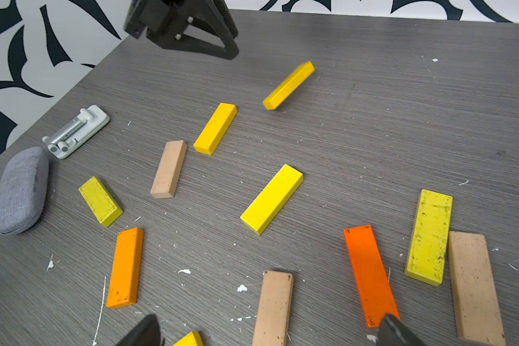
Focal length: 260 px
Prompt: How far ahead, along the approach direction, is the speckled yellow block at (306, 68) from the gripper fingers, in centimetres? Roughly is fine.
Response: about 38 centimetres

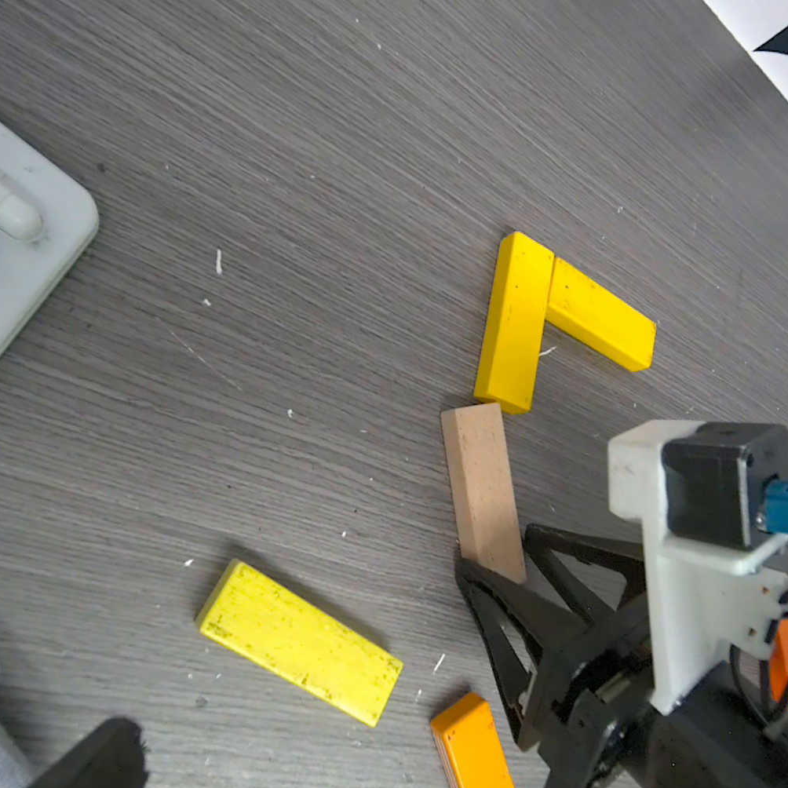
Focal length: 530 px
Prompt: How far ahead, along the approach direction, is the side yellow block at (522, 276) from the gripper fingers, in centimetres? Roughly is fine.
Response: about 23 centimetres

